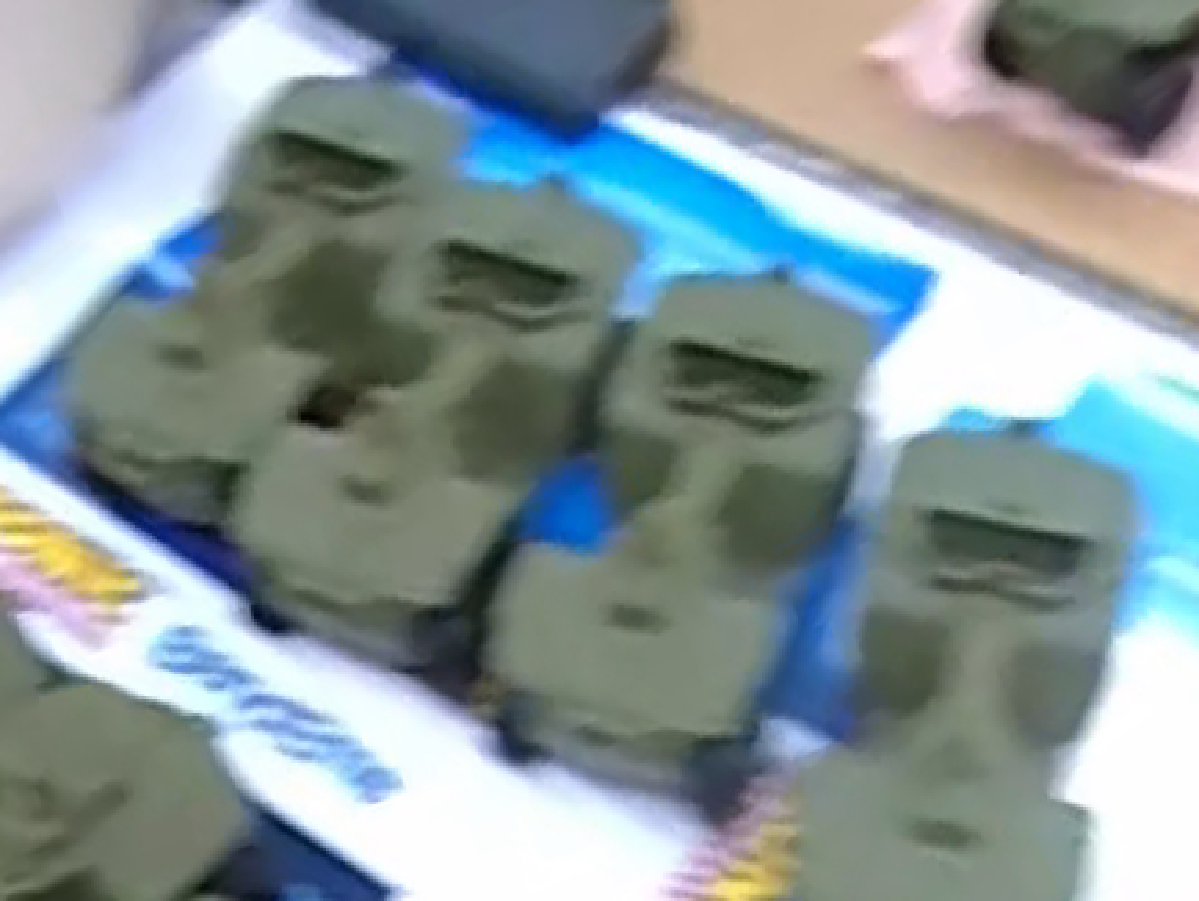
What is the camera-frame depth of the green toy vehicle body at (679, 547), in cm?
67.3
